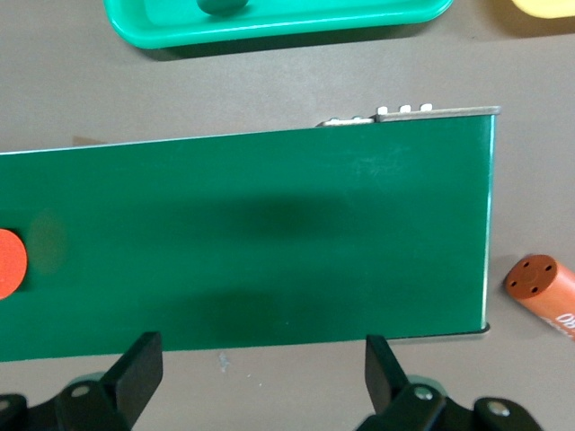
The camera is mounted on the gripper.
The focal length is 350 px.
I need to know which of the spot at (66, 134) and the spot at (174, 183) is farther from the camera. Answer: The spot at (66, 134)
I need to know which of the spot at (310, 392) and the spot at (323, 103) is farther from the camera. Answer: The spot at (310, 392)
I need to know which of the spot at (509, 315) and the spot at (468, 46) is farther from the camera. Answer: The spot at (509, 315)
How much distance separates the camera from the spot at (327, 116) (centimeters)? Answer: Approx. 28.4 cm
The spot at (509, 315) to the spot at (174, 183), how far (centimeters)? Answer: Approx. 31.4 cm
